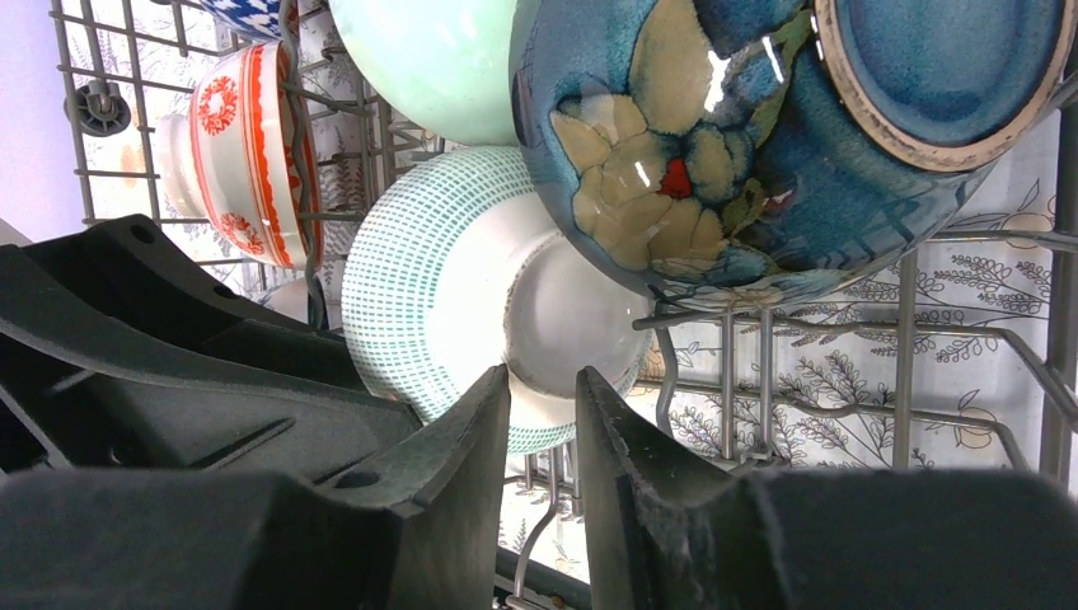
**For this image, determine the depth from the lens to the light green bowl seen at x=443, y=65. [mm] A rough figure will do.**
169 mm

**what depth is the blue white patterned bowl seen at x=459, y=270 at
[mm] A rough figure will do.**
160 mm

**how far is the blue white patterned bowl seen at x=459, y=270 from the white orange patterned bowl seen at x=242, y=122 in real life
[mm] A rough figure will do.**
140 mm

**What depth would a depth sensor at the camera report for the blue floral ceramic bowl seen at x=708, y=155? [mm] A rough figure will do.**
101 mm

